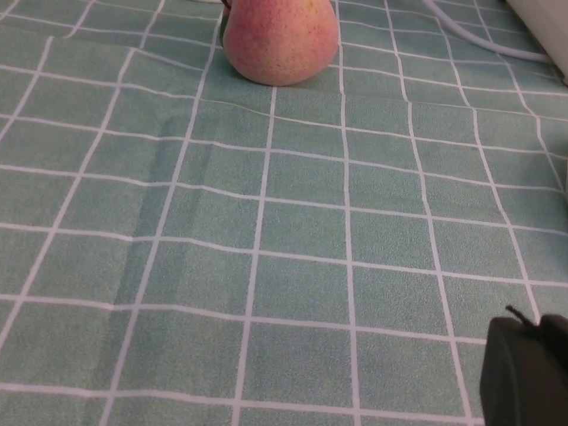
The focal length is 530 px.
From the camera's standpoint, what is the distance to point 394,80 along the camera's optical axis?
1.387 ft

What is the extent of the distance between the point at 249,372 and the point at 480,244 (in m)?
0.16

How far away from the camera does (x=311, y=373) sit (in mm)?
221

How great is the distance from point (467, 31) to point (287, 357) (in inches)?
15.89

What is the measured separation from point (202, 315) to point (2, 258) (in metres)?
0.09

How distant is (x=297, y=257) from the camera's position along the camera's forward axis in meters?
0.27

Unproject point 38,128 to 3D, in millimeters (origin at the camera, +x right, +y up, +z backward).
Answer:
(-132, 46, -302)

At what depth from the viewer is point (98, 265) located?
24.5cm

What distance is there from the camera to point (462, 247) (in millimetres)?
293

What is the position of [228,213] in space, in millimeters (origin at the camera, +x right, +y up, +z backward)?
(-29, 0, -279)

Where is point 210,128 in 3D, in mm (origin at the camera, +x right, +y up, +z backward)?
(-44, 51, -328)

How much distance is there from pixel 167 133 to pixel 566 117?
302 mm

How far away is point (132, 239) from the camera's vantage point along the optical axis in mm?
258

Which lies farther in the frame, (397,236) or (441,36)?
(441,36)

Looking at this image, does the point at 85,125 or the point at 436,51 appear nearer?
the point at 85,125

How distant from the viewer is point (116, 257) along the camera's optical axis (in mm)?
250

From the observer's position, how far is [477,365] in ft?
0.78

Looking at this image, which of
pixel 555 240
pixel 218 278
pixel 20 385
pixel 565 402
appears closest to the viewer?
pixel 565 402

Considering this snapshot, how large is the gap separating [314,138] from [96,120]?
0.422 ft

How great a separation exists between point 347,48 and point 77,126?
23.5cm

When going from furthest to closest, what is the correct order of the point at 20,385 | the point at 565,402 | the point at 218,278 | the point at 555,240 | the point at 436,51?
the point at 436,51, the point at 555,240, the point at 218,278, the point at 20,385, the point at 565,402

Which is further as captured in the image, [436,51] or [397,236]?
[436,51]

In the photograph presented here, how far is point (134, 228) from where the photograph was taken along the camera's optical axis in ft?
0.86
